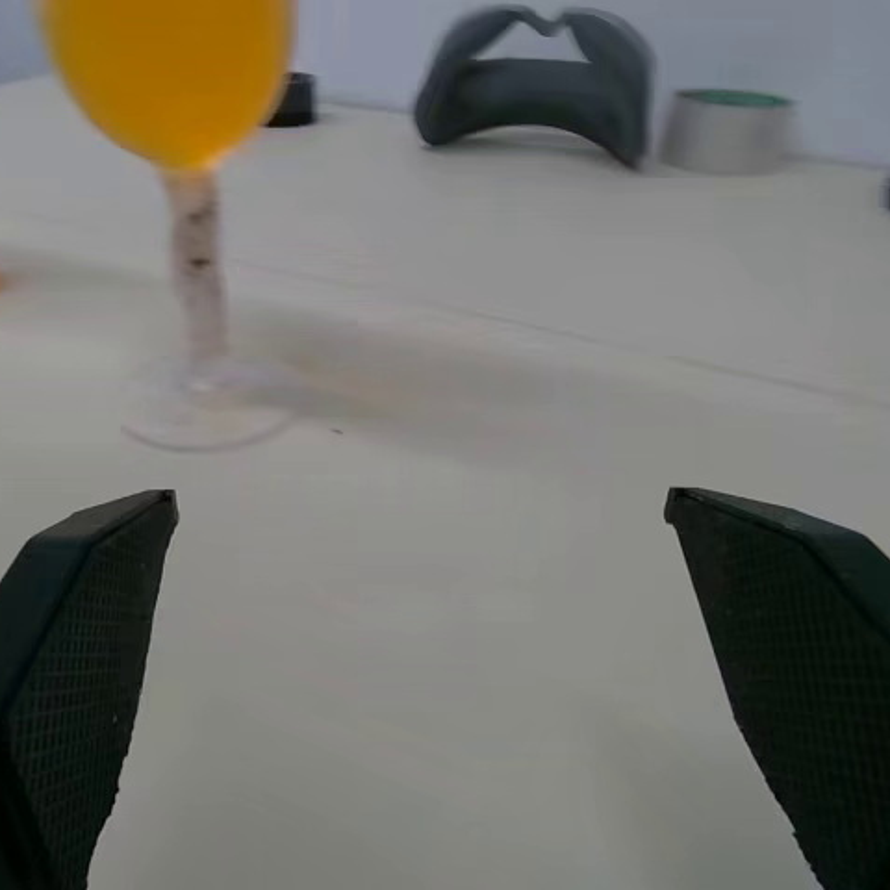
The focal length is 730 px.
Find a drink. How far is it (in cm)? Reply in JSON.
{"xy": [178, 78], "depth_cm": 18.5}
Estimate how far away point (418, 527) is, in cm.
20.8
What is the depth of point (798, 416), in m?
0.260
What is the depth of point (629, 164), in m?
0.543
